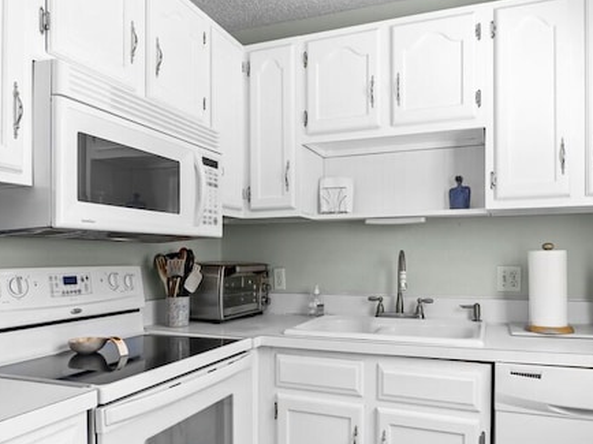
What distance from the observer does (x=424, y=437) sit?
1.59m

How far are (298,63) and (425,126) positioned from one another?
688mm

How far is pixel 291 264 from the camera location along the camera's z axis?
259cm

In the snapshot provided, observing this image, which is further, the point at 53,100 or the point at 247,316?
the point at 247,316

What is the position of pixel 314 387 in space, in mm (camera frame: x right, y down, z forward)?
(74, 643, 1784)

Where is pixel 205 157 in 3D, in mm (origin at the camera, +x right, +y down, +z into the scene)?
(-355, -252, 1931)

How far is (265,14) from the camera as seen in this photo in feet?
8.49

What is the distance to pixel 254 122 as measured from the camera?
2322 mm

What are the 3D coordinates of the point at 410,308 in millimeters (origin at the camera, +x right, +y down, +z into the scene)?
(566, 426, 2249)

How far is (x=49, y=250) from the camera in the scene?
1.80 meters

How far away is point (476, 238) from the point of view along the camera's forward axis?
2169 mm

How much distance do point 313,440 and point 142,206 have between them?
1.08m

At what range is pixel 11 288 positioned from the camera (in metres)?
1.58

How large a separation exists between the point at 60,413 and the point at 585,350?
4.99 ft

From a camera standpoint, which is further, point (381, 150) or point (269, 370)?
point (381, 150)

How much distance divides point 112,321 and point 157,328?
24cm

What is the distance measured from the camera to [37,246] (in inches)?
69.1

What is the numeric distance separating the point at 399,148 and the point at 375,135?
0.28m

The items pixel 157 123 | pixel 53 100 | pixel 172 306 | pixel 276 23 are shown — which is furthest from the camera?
pixel 276 23

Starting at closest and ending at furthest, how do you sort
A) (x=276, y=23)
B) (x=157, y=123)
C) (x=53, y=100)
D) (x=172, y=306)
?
1. (x=53, y=100)
2. (x=157, y=123)
3. (x=172, y=306)
4. (x=276, y=23)

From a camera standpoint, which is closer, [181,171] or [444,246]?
[181,171]

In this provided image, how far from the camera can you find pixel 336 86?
7.07 ft

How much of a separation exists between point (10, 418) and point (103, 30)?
1.14 metres
